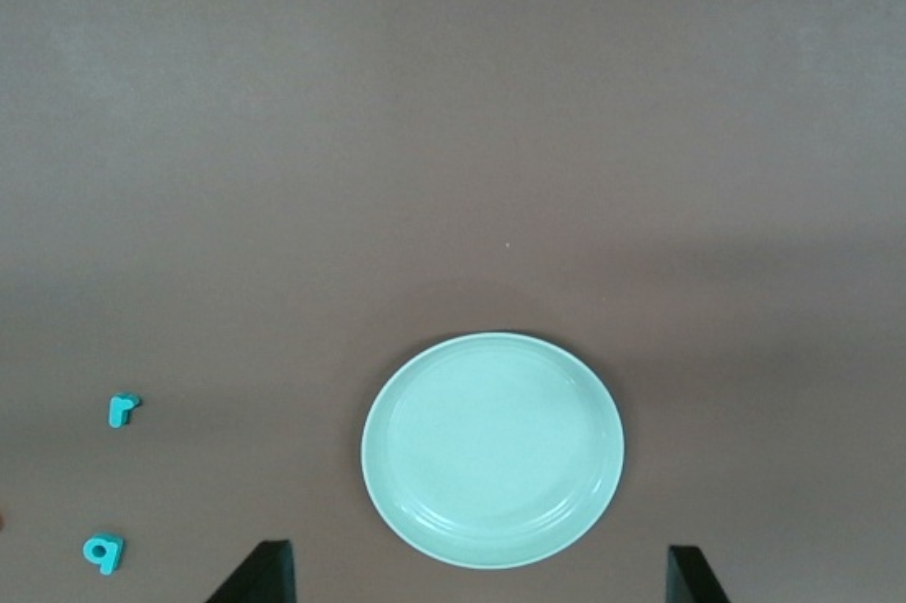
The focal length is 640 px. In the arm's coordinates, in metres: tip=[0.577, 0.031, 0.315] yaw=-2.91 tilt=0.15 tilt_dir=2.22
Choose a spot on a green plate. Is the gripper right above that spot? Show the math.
Green plate: at (493, 444)
Where the gripper would land: (482, 301)
Offset right in the picture ~ 0.005 m
Offset up in the picture ~ -0.116 m
Picture right, in the arm's axes = (cos(yaw), sin(yaw)) = (cos(-2.91), sin(-2.91)) = (-0.973, -0.230)
Picture up, in the arm's axes = (-sin(yaw), cos(yaw)) = (0.230, -0.973)
Move = offset right * picture right + offset up * picture up = 0.005 * (-0.973, -0.230) + (-0.116) * (0.230, -0.973) = (-0.032, 0.112) m
New position = tip + move = (0.577, 0.031) + (-0.032, 0.112) = (0.545, 0.143) m
Distance to move = sqrt((-0.032)**2 + 0.112**2) = 0.116 m
Lined up (within 0.02 m)? 0.116 >= 0.02, so no
